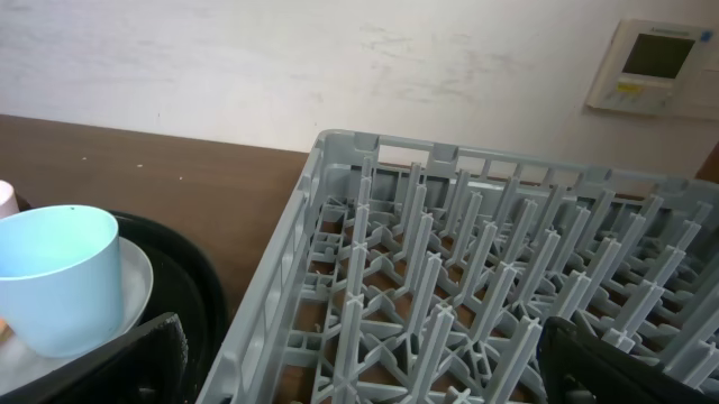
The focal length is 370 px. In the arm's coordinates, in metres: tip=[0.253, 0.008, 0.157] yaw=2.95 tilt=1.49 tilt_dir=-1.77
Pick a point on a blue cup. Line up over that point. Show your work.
Blue cup: pixel (61, 276)
Spot straight below the gripper: below the image
Gap right in the image ≈ -0.160 m
Gap up in the image ≈ 0.091 m
Image right, in the arm's axes = (cos(yaw), sin(yaw)) = (cos(2.95), sin(2.95)) = (-0.982, 0.190)
Image up, in the arm's axes = (-sin(yaw), cos(yaw)) = (-0.190, -0.982)
Move = gap right * image right + gap up * image up = -0.160 * (-0.982, 0.190) + 0.091 * (-0.190, -0.982) = (0.140, -0.120) m
New position = tip + move = (0.253, 0.008) + (0.140, -0.120) = (0.393, -0.112) m
Distance to move = sqrt(0.140^2 + (-0.120)^2) = 0.184 m
Lined up already (within 0.02 m)? 0.184 >= 0.02, so no
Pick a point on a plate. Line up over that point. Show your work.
Plate: pixel (26, 366)
Spot straight below the gripper: below the image
Gap right in the image ≈ -0.204 m
Gap up in the image ≈ 0.090 m
Image right, in the arm's axes = (cos(yaw), sin(yaw)) = (cos(2.95), sin(2.95)) = (-0.982, 0.190)
Image up, in the arm's axes = (-sin(yaw), cos(yaw)) = (-0.190, -0.982)
Move = gap right * image right + gap up * image up = -0.204 * (-0.982, 0.190) + 0.090 * (-0.190, -0.982) = (0.183, -0.127) m
New position = tip + move = (0.253, 0.008) + (0.183, -0.127) = (0.436, -0.119) m
Distance to move = sqrt(0.183^2 + (-0.127)^2) = 0.223 m
Lined up already (within 0.02 m)? 0.223 >= 0.02, so no
